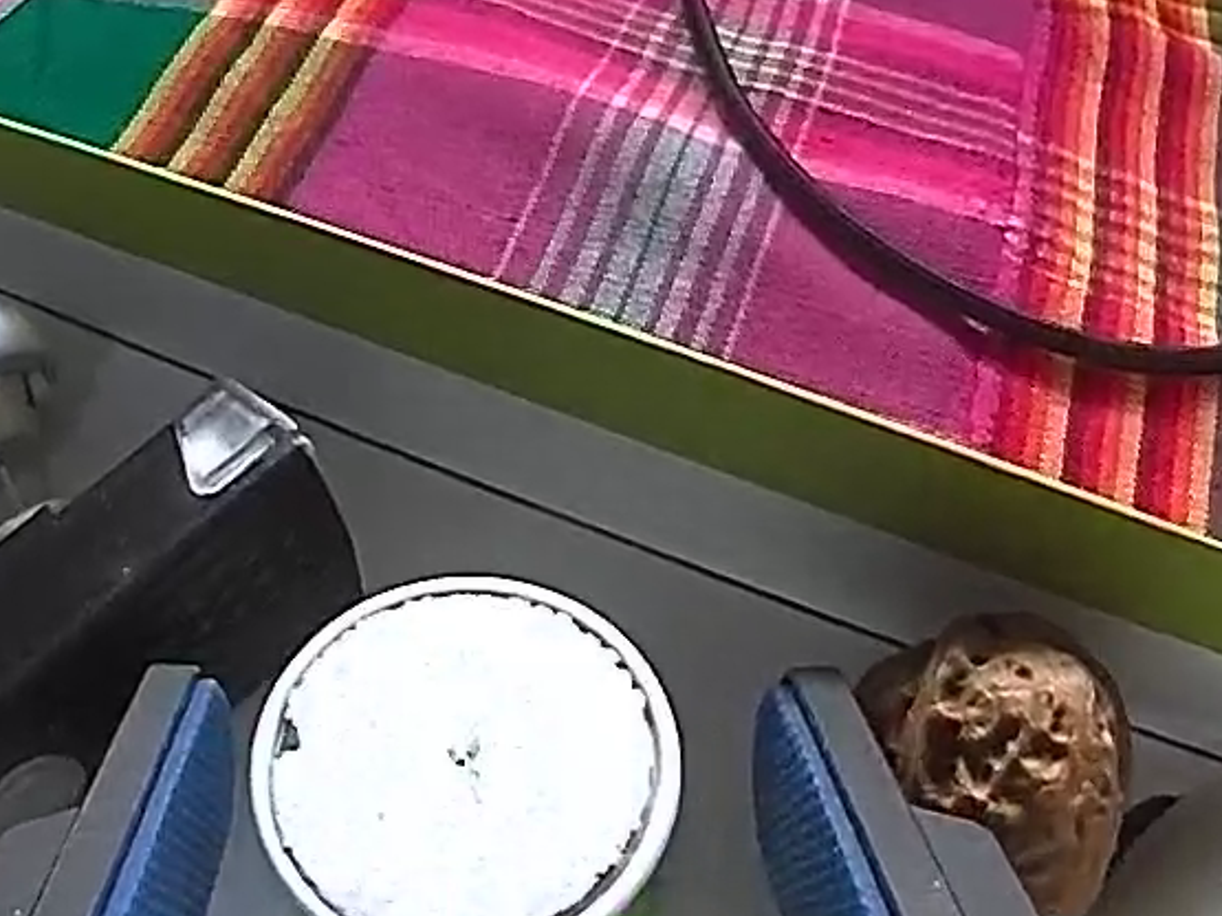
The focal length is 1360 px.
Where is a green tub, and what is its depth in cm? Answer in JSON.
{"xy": [470, 802], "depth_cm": 10.1}
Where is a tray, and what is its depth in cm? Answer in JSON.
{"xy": [668, 406], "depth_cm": 12.7}
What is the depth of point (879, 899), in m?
0.08
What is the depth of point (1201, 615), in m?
0.11
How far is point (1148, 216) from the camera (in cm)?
18.2
